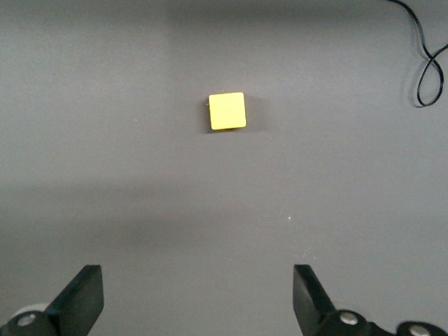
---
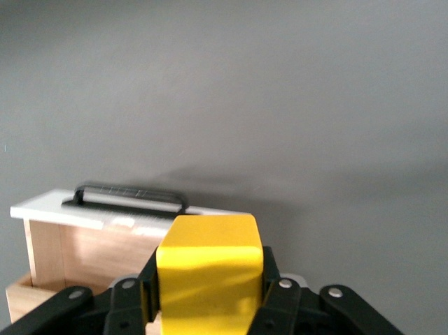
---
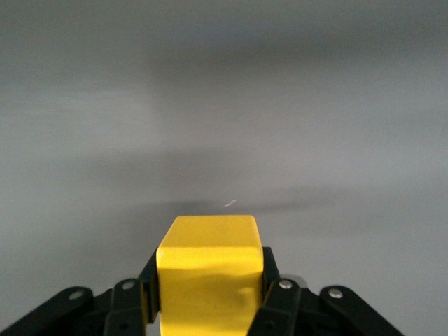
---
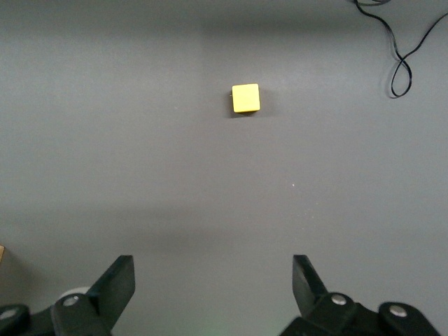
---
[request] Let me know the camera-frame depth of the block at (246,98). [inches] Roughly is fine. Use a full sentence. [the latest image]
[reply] In camera coordinates, the block at (246,98) has a depth of 20 in.
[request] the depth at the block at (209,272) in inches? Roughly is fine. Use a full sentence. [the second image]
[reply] Seen from the camera, the block at (209,272) lies at a depth of 5 in.
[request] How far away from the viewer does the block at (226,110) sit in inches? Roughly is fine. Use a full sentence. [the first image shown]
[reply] From where the picture was taken, the block at (226,110) is about 19 in away.
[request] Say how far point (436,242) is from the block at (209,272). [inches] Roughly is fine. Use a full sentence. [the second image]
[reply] The straight-line distance between point (436,242) and the block at (209,272) is 20 in.
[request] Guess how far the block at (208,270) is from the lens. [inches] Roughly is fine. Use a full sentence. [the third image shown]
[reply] The block at (208,270) appears at a camera distance of 5 in.
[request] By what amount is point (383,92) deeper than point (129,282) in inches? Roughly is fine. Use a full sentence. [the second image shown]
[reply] The depth of point (383,92) minus the depth of point (129,282) comes out to 12 in.
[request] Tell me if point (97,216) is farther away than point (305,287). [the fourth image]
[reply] yes
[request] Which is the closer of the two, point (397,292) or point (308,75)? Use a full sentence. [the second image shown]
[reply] The nearer to the camera, of point (397,292) and point (308,75), is point (308,75).
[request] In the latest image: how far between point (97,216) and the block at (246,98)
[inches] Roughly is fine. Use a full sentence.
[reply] The Euclidean distance from point (97,216) to the block at (246,98) measures 17 in.
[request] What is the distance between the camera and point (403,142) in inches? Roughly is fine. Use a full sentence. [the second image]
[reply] The depth at point (403,142) is 17 in.
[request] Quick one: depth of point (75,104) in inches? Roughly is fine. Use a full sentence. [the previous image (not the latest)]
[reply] The image puts point (75,104) at a depth of 10 in.
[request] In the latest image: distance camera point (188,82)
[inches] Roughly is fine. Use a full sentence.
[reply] Point (188,82) sits 22 in from the camera.
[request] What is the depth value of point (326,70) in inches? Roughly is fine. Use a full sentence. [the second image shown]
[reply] The camera is separated from point (326,70) by 17 in.
